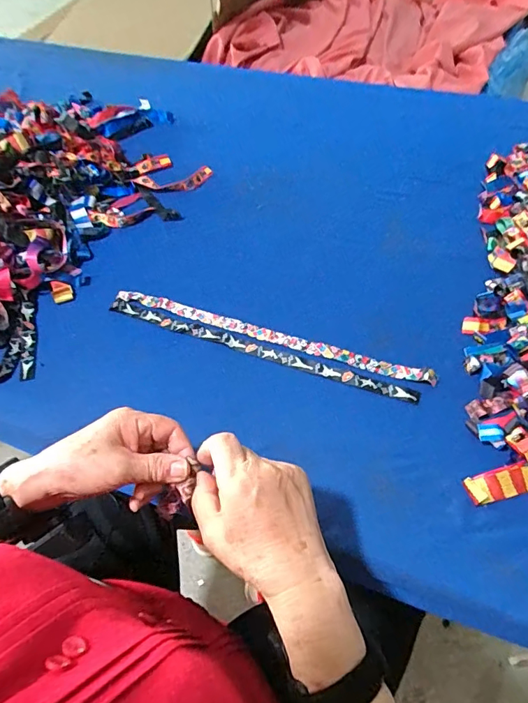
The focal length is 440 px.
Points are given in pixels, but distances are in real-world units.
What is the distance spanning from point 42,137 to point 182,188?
0.812 ft

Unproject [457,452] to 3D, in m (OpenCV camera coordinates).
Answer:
(0.212, 0.112, 0.488)

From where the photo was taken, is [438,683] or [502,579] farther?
[438,683]

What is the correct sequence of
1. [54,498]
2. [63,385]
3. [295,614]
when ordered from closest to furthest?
[295,614]
[54,498]
[63,385]

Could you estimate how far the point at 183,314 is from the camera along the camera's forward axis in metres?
0.627

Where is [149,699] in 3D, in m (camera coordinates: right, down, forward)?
(-0.058, 0.176, 0.224)

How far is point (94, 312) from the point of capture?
0.640m

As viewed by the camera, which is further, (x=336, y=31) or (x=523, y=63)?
(x=336, y=31)

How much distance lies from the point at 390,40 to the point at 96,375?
1926 mm

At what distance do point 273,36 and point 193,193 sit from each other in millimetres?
1387

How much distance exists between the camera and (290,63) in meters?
1.684

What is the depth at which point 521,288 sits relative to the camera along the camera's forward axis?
1.956ft

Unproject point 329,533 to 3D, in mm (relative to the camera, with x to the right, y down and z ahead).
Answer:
(66, 184, 448)

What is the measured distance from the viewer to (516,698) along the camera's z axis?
922 mm

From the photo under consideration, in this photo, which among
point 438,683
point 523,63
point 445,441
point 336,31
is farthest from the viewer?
point 336,31

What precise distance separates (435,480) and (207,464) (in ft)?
0.811

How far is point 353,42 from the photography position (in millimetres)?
1679

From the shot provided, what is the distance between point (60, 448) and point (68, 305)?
32.8cm

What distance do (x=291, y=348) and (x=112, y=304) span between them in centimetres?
26.6

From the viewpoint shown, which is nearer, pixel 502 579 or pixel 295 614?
pixel 295 614

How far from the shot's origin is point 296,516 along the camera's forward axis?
1.133 feet

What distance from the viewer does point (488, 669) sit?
3.120 ft

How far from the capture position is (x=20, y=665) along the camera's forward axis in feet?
0.723
